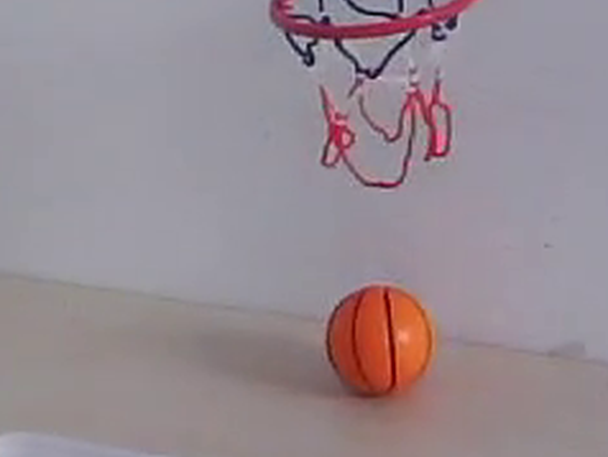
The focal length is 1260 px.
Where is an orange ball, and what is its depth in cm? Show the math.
Pixel: (376, 335)
Edge pixels: (380, 287), (380, 394)
Span in pixels = 394 - 287 = 107 px
Real span ≈ 6.1 cm
Depth = focal length · real span / span in pixels = 1260 · 6.1 / 107 = 71.8 cm
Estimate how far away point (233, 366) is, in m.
0.765
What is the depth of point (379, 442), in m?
0.662
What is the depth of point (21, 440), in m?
0.685
